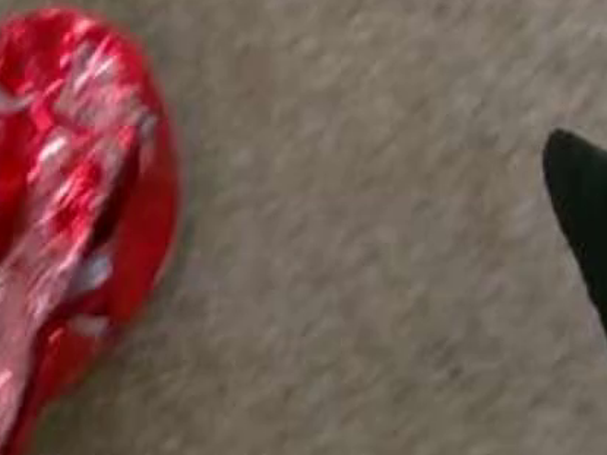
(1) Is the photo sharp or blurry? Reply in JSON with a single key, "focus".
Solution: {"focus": "blurry"}
(2) Which has the larger distance to the camera, pixel column 44, row 147 or pixel column 549, row 25? Answer in a sentence.
Solution: Comparing how far pixel column 44, row 147 and pixel column 549, row 25 are from the camera, the farther is pixel column 549, row 25.
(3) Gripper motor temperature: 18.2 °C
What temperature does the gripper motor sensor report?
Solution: The gripper motor temperature is 18.2 °C.
(4) Give me the range from the camera to pixel column 394, row 183. [cm] Answer in a sentence.
Solution: From the lens, pixel column 394, row 183 is about 16.4 cm away.
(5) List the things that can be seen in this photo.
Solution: A shiny red crinkled wrapper, a dark gripper fingertip and a plain grey-brown surface are in view.
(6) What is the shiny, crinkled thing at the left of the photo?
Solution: A red wrapper or packet
